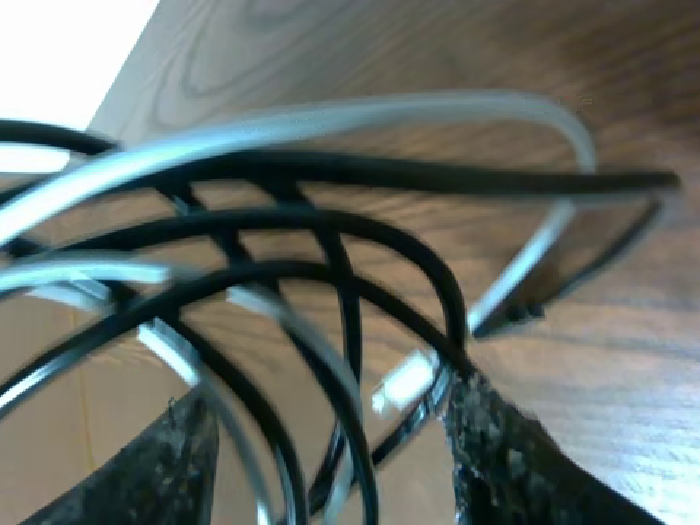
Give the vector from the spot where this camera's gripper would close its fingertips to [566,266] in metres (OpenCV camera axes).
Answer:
(0.084, -0.033, 0.081)

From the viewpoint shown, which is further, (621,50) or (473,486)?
(621,50)

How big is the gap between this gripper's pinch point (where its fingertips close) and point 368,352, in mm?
163

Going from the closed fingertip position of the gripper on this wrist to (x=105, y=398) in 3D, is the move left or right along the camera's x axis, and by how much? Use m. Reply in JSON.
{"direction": "left", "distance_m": 0.371}

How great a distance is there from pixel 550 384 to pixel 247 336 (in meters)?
0.231

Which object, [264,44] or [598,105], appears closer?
[598,105]

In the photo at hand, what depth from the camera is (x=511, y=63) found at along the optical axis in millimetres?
185

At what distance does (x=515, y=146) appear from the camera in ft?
0.613

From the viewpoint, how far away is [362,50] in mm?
244

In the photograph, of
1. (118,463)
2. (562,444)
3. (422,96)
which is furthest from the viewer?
(422,96)

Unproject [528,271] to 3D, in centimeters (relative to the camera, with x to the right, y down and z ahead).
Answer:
(6.8, 0.4, 18.7)

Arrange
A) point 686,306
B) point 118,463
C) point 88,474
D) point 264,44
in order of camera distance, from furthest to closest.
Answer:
1. point 88,474
2. point 264,44
3. point 686,306
4. point 118,463

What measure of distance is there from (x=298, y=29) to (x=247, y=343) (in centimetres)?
22.0

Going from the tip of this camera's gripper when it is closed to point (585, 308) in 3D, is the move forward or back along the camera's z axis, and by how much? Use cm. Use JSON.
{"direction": "forward", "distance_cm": 7.7}

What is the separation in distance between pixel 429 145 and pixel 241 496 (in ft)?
1.076

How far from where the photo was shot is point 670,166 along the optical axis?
0.493 ft

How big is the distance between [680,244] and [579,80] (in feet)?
0.209

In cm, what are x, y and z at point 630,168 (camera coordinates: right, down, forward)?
(9.1, -3.1, 15.8)

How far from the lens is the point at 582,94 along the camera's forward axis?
16.8cm

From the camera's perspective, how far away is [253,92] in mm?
323

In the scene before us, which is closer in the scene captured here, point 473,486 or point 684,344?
point 473,486

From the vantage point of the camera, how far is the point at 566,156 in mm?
173

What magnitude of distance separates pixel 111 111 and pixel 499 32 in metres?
0.534

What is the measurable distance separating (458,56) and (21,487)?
0.952 meters

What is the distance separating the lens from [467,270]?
20.7 centimetres

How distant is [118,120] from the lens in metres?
0.550

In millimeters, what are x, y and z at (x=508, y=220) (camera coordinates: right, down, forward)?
(62, -17, 192)
